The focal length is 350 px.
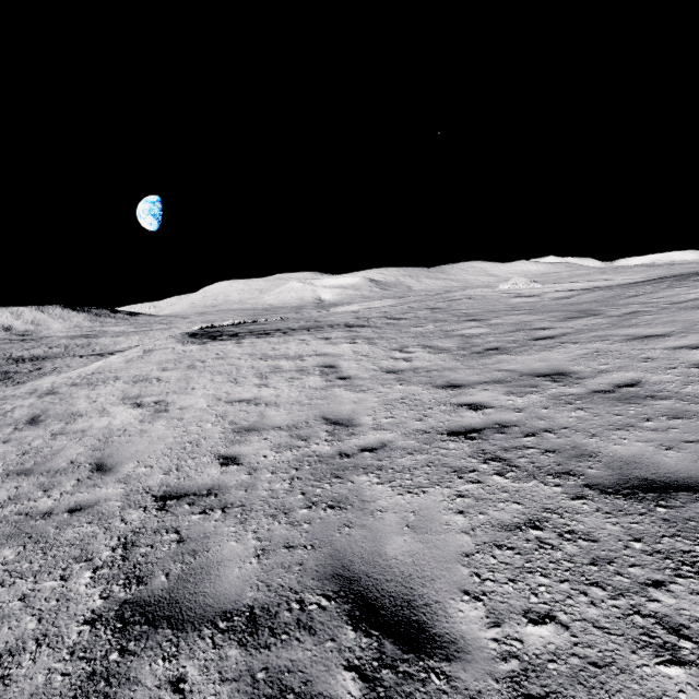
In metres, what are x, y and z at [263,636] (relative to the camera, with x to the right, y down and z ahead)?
(-0.58, 1.93, 2.35)

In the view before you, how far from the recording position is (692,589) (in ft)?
6.75

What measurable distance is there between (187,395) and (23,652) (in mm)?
7580

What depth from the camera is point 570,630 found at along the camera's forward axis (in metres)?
1.99

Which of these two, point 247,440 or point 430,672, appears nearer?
point 430,672

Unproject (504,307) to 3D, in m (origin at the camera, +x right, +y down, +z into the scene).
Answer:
(6.86, -1.87, 15.51)

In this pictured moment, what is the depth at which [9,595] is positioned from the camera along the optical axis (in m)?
3.21

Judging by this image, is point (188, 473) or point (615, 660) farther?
point (188, 473)

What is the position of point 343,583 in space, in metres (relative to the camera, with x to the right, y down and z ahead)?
(-0.05, 1.81, 2.70)

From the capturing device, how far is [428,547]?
290cm

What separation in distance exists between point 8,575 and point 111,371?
1358 cm

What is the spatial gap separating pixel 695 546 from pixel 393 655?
83.4 inches

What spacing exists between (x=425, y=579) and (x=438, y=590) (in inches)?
5.4

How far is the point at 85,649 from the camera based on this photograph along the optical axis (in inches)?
97.8

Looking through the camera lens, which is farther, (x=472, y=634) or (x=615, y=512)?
(x=615, y=512)

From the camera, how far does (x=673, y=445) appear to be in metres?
3.58

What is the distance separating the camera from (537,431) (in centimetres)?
454

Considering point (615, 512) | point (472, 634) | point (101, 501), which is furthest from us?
point (101, 501)

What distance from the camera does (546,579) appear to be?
235 centimetres

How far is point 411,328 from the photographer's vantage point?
14.3 m

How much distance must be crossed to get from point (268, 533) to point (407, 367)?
6.36 m

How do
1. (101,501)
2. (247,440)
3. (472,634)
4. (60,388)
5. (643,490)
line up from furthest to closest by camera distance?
(60,388) > (247,440) > (101,501) > (643,490) > (472,634)

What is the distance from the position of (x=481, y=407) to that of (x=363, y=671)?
4.43 m
